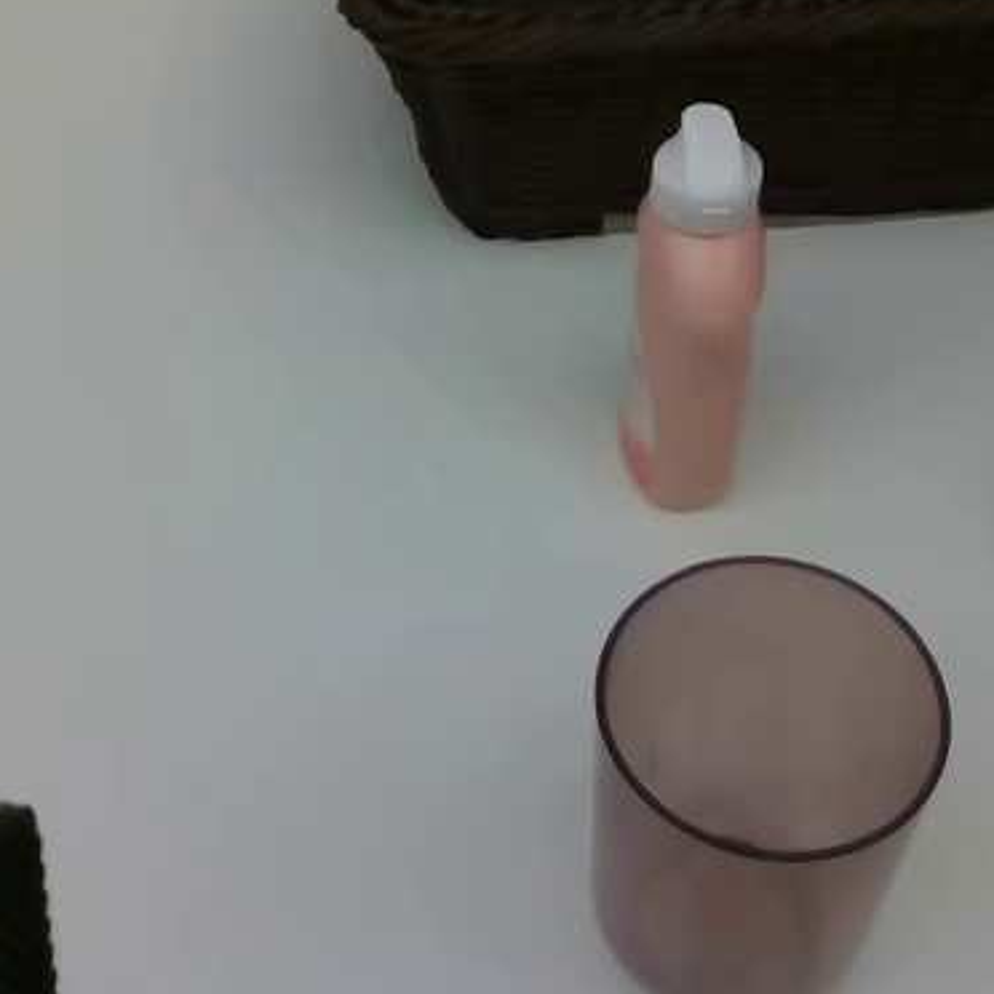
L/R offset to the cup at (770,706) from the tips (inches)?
right by 2.3 inches
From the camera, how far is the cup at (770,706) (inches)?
approx. 14.5 inches
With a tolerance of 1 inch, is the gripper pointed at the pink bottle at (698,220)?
no
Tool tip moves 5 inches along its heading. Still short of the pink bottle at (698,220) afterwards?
yes
